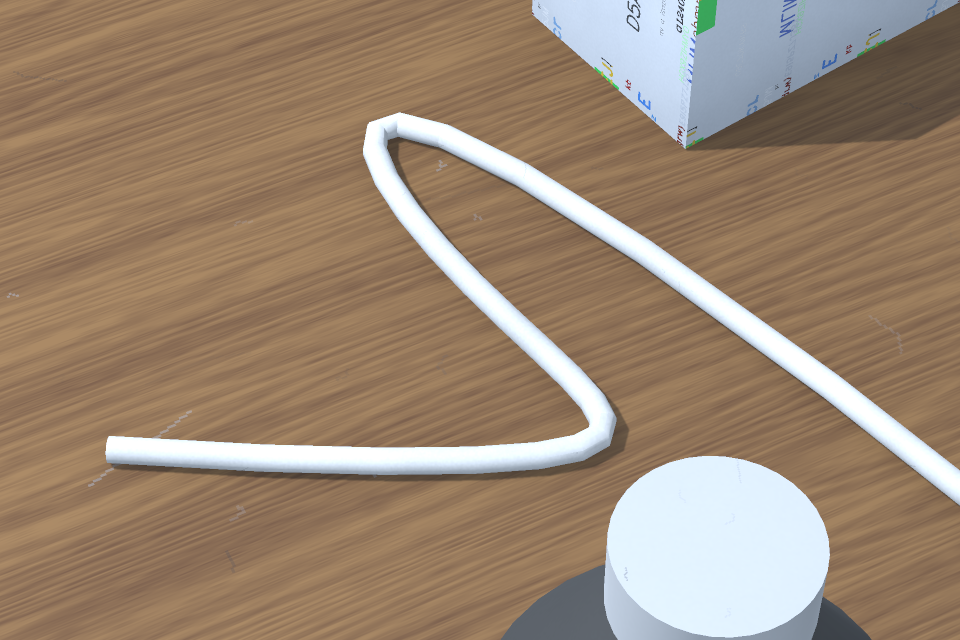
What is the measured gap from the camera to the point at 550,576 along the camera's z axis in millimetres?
489

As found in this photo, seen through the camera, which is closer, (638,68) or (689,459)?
(689,459)

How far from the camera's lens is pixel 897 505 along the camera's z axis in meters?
0.50

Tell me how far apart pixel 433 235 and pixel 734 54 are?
0.09 metres

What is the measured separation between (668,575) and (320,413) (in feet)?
0.79

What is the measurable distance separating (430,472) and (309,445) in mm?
31

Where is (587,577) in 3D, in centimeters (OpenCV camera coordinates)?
(1.7, 4.0, 33.5)

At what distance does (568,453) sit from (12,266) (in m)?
0.15

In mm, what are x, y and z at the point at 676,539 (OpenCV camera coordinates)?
(27, 30, 293)

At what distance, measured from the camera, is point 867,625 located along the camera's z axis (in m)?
0.48

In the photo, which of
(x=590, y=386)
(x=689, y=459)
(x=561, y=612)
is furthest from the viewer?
(x=590, y=386)

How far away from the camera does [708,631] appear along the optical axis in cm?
28.3

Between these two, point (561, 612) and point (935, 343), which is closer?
point (561, 612)

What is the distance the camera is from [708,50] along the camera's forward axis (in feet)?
1.83

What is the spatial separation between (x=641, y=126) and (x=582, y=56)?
0.101 ft

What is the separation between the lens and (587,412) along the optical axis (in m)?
0.52

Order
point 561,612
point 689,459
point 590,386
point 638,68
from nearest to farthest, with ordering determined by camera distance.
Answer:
point 689,459
point 561,612
point 590,386
point 638,68

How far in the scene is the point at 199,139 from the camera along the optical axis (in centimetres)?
58.4

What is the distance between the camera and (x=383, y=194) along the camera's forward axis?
56.5cm

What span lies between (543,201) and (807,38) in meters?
0.09

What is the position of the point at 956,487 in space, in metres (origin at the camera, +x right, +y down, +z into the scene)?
(0.110, 0.039, 0.498)

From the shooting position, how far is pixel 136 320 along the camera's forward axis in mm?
541

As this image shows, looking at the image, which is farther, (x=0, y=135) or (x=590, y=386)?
(x=0, y=135)
